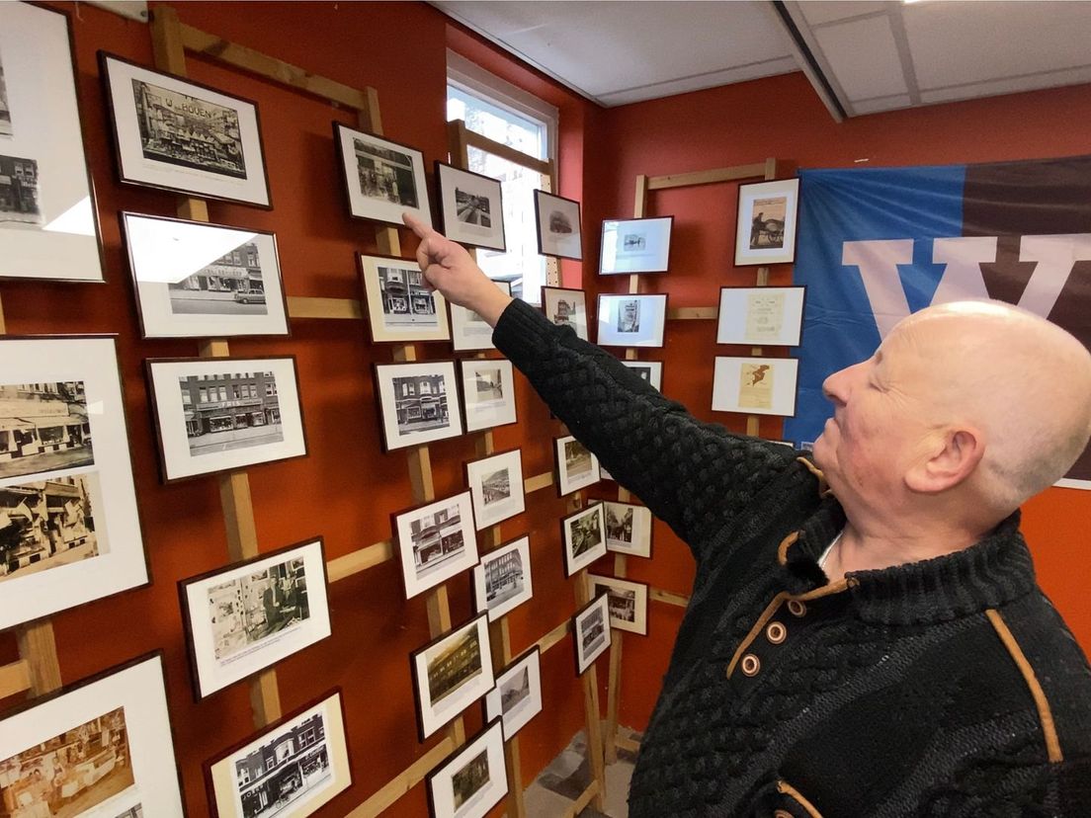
The width across the sweater sleeve near [639, 429] works out to 0.14 m.
The depth at the sweater sleeve near [639, 429] is 1.17 m.
Between the sweater sleeve near [639, 429] and the framed photograph near [184, 134], the distance is 0.95 m.
Judging from the image, the framed photograph near [184, 134] is about 0.35 m long.
